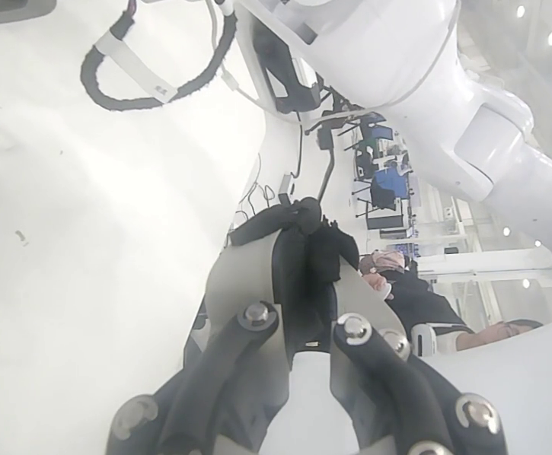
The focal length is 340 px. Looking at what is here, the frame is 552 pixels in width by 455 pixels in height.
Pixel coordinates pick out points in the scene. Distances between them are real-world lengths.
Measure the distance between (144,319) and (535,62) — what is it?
656.5cm

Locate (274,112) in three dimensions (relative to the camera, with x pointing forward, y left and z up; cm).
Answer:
(268.2, -1.7, 88.2)

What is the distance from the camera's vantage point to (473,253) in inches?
191.59

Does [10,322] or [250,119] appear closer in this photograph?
[10,322]

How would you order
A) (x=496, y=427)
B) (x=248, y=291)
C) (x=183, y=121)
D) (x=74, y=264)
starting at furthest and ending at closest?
(x=183, y=121)
(x=74, y=264)
(x=248, y=291)
(x=496, y=427)

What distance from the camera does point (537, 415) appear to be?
285 mm

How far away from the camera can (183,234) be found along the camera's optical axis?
1.432ft

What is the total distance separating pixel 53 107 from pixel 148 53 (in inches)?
6.17

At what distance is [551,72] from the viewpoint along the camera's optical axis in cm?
454.2

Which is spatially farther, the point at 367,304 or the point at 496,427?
the point at 367,304

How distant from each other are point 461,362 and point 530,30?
6506mm

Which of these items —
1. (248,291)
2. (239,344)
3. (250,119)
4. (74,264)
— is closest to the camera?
(239,344)

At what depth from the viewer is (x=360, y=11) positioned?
0.701 ft

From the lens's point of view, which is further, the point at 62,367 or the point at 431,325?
the point at 431,325

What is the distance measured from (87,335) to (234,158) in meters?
0.36

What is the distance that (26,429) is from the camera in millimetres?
256

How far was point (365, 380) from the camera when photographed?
0.08m

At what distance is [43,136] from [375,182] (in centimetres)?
523.2

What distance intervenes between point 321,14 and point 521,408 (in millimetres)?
382

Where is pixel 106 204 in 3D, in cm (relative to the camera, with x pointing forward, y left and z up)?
(34.3, 15.5, 2.0)

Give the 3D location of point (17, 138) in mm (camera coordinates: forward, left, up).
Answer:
(279, 187, 64)

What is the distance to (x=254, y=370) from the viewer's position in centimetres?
8.4

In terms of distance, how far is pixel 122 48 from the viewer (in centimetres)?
16.0
